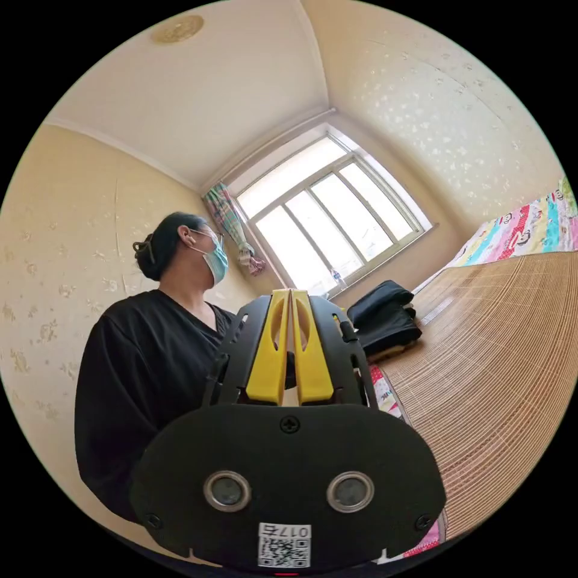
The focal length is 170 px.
(1) Could you estimate how far the surface at column 380, row 236 is from the camera (m)?
Solution: ~1.7 meters.
(2) Work out how far the surface at column 270, row 174 is from the camera's viewpoint. Answer in m.
Solution: ~2.1 meters.
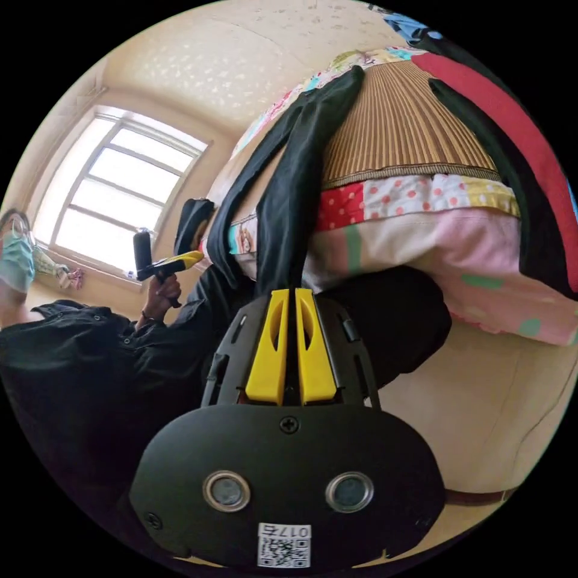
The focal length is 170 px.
(3) Could you estimate how far the surface at column 176, row 174 is from the camera (m)?
Solution: ~1.4 meters.
(4) Work out how far the surface at column 158, row 220 is from the camera's viewpoint. Answer in m.
Solution: ~1.4 meters.
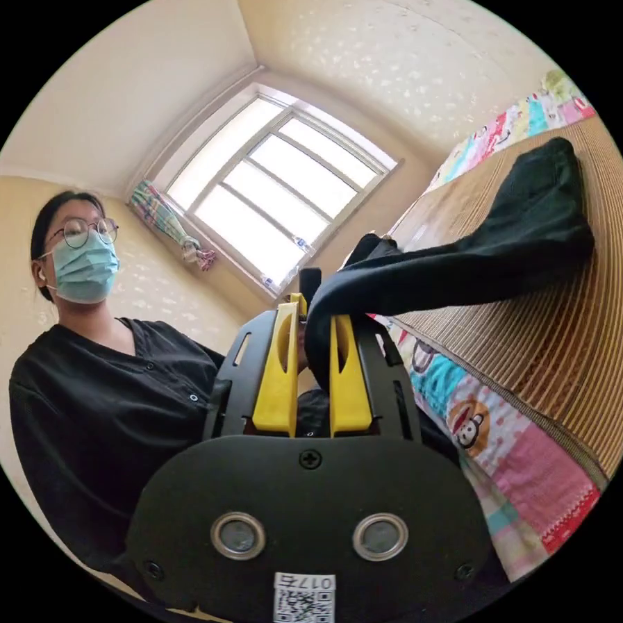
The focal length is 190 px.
(5) Could you estimate how far the surface at column 203, row 260 is from the camera (m)?
Solution: ~1.6 meters.
(6) Work out how far the surface at column 201, row 151 is from the camera's viewpoint. Answer in m.
Solution: ~1.6 meters.
